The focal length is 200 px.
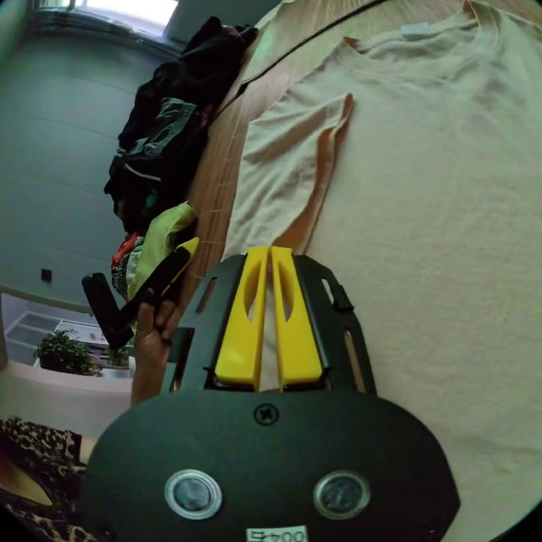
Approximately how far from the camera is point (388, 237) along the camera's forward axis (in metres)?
0.121

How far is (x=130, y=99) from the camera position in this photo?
46.52 inches

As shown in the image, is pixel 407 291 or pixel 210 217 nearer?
pixel 407 291

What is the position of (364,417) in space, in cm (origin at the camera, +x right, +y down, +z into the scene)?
(2.5, 4.0, 4.4)

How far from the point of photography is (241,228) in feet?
0.810

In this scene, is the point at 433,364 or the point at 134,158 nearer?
the point at 433,364

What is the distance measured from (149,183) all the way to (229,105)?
1.273 feet

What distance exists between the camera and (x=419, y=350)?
9.5 centimetres

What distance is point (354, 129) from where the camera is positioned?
0.486 ft

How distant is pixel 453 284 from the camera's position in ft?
0.282

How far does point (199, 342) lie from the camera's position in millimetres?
69

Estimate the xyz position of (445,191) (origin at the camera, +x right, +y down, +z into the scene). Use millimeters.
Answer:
(107, -47, 92)

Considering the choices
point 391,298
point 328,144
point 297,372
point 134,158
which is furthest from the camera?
point 134,158

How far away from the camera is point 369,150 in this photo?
137mm

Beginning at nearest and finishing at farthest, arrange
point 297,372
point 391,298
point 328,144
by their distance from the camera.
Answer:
1. point 297,372
2. point 391,298
3. point 328,144

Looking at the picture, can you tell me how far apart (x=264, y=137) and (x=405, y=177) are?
0.204 metres

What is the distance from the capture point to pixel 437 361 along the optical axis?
85 millimetres

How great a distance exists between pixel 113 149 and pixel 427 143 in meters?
2.059

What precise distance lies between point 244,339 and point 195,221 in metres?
0.414

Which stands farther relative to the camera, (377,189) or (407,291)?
(377,189)

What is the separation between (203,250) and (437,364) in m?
0.358

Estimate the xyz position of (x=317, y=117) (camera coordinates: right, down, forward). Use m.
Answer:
(0.049, -0.163, 0.178)

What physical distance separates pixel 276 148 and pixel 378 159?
0.449 feet
